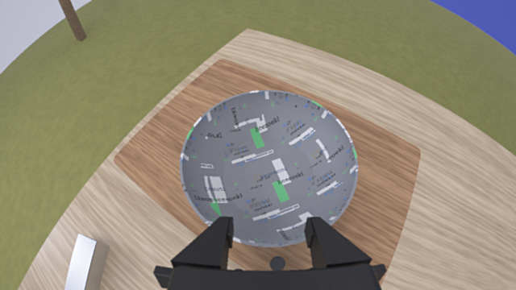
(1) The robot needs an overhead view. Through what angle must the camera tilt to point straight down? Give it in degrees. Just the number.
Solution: 33
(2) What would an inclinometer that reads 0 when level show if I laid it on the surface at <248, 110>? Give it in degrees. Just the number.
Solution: 53
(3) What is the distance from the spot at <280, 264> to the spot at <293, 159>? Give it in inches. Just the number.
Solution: 6
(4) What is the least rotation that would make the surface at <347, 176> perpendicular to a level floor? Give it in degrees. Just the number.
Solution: 28
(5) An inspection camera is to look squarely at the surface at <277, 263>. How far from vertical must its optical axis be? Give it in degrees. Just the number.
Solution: 0
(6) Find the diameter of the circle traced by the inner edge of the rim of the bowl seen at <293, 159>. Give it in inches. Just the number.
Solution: 8
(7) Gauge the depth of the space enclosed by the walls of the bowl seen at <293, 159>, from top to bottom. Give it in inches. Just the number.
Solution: 2
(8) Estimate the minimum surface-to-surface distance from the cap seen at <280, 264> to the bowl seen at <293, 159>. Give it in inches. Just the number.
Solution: 1
